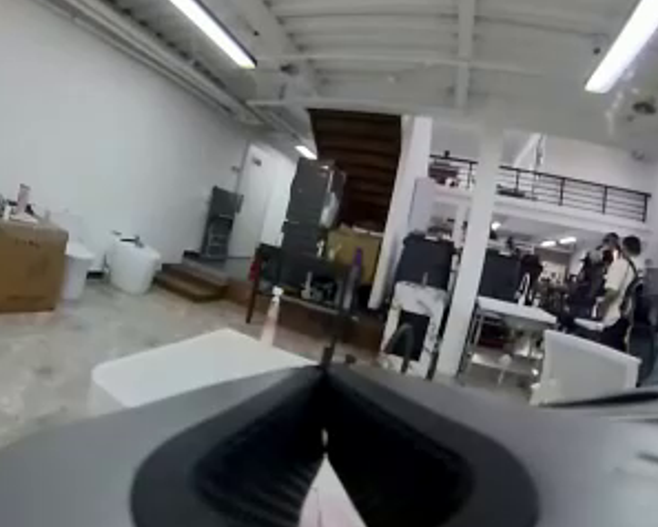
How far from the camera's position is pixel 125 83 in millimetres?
2834

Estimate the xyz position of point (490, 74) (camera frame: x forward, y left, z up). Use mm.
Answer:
(2641, -1556, 1739)

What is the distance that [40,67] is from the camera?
6.515ft

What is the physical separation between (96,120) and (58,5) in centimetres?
116.5

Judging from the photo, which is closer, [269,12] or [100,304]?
[269,12]

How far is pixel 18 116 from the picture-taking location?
6.509 ft

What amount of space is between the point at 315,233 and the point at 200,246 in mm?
1968

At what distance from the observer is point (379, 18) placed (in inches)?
86.60

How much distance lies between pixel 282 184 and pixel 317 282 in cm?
253.0

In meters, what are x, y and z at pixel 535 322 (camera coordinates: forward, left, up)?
(2.826, -1.880, -0.586)

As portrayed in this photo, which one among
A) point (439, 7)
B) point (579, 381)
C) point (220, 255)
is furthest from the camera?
point (220, 255)

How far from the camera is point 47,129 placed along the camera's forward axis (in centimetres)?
227.2

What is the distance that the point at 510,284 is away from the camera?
3.342 meters

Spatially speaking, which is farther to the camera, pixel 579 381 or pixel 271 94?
pixel 271 94

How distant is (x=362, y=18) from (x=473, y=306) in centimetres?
283.5

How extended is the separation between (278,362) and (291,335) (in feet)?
6.855

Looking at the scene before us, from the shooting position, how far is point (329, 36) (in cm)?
260.6

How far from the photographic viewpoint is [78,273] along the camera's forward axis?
249.3cm

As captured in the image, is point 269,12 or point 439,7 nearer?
point 439,7

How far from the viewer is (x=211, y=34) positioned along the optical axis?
2.247 m

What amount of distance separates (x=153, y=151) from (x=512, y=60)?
3918 mm

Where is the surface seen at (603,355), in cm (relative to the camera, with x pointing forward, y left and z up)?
(112.8, -109.1, -40.6)

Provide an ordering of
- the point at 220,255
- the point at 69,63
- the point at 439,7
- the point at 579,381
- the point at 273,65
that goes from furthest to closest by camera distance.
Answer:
the point at 220,255 > the point at 273,65 > the point at 69,63 > the point at 439,7 > the point at 579,381
